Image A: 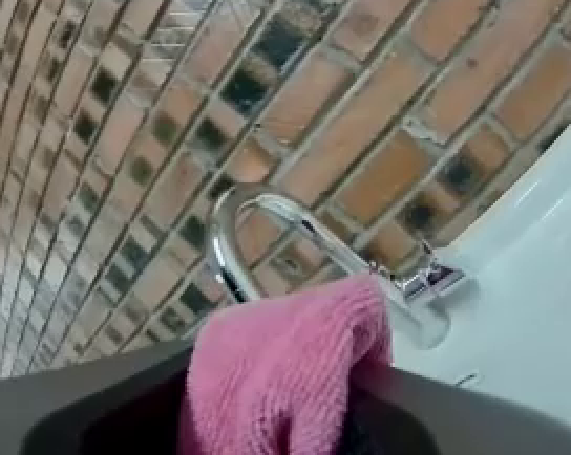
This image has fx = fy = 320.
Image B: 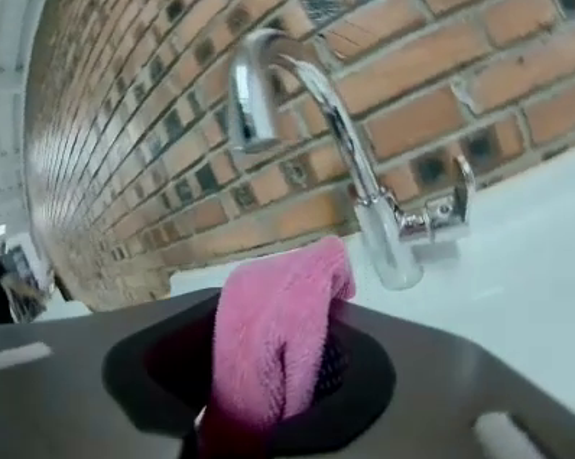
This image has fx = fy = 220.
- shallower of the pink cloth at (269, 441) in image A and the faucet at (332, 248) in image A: The pink cloth
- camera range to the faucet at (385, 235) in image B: 21.3 cm
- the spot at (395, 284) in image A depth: 31.2 cm
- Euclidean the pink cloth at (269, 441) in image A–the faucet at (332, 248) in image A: 24.2 cm
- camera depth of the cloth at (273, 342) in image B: 8.1 cm
